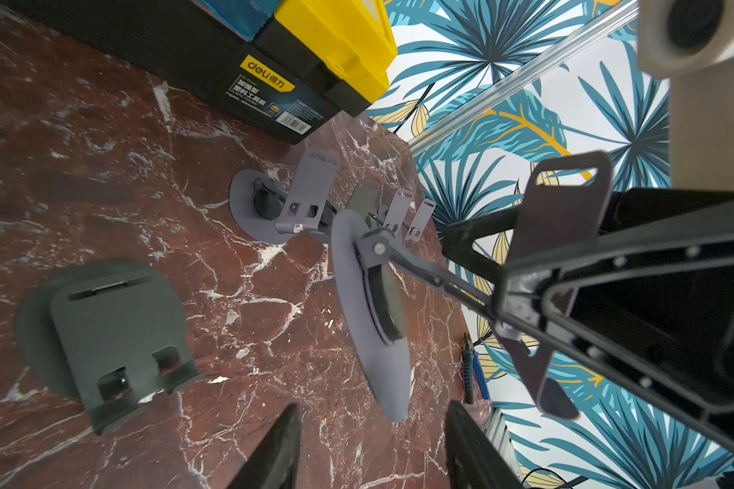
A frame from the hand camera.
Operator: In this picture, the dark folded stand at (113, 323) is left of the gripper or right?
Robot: left
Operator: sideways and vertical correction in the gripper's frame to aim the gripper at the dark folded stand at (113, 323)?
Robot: left 16.3 centimetres; down 3.0 centimetres
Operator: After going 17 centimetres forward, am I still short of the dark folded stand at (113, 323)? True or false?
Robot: false
